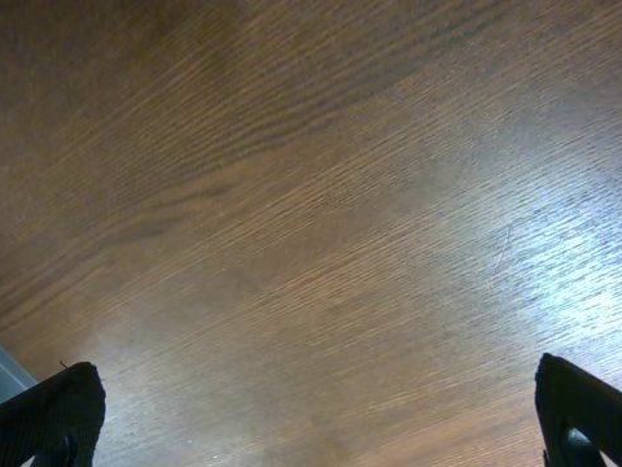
From the camera's viewpoint, is the surface at (144, 314) closer in than the surface at (569, 225)? (yes/no) No.
Could you estimate how far the surface at (577, 331) is from the camera? Approx. 26.1 cm.
Length of the straight line joining the surface at (114, 214) and the surface at (478, 81)? Approx. 22.4 cm.
